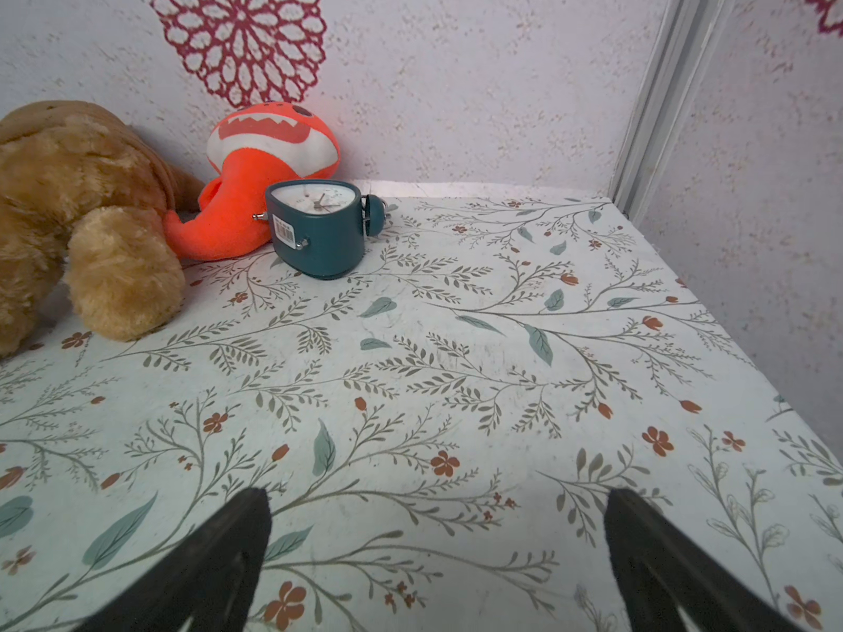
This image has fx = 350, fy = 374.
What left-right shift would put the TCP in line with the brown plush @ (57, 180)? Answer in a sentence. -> Compared with the fingertips, the brown plush @ (57, 180) sits off to the side by 27.7 centimeters left.
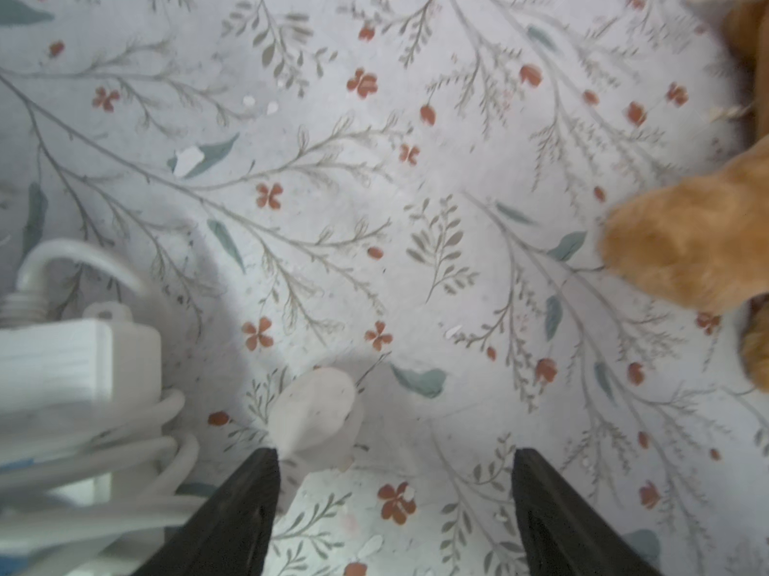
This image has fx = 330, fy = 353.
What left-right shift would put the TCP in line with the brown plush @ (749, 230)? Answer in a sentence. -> Compared with the fingertips, the brown plush @ (749, 230) sits off to the side by 15.2 centimeters right.
